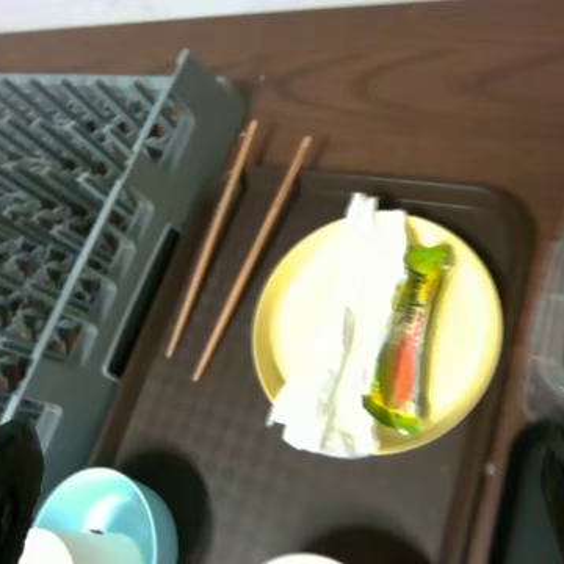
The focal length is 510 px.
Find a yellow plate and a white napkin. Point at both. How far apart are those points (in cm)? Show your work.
Yellow plate: pixel (466, 329), depth: about 35.5 cm
White napkin: pixel (329, 428), depth: about 36.0 cm
Difference across the image: about 11.8 cm
Depth difference = 36.0 - 35.5 = 0.5 cm
Straight-line distance = sqrt(difference across the image^2 + depth difference^2) = sqrt(11.8^2 + 0.5^2) = 11.8 cm
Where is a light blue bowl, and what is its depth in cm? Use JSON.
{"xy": [99, 502], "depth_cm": 40.8}
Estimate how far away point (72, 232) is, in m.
0.544
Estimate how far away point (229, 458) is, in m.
0.398
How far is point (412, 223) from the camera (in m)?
0.389
